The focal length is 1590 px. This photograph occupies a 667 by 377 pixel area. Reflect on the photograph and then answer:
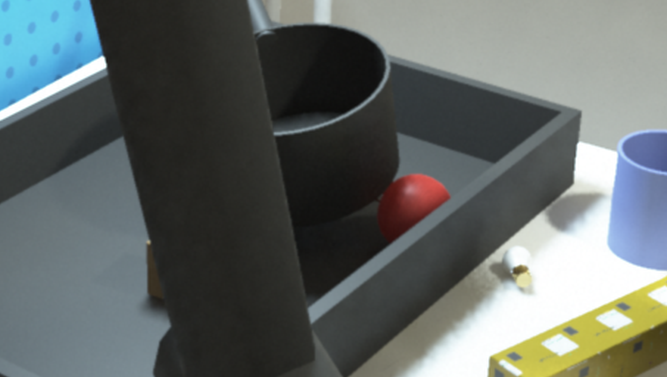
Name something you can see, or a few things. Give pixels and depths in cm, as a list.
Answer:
- box [600,349]: 116.4 cm
- bulb [519,265]: 130.5 cm
- mug [666,203]: 130.9 cm

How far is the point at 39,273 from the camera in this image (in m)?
1.297

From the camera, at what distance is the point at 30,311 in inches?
49.11

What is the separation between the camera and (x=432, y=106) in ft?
4.944

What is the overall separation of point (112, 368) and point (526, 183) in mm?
404

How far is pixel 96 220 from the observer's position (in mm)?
1376

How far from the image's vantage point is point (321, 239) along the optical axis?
53.55 inches

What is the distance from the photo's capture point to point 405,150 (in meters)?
1.509

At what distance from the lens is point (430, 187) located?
1316 mm

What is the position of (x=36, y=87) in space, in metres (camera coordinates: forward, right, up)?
(1.641, -0.309, 0.105)

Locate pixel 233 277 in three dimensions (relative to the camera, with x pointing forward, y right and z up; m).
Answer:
(0.795, -0.050, -0.044)

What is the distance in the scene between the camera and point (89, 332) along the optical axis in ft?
4.020

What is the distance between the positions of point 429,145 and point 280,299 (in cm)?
72.3
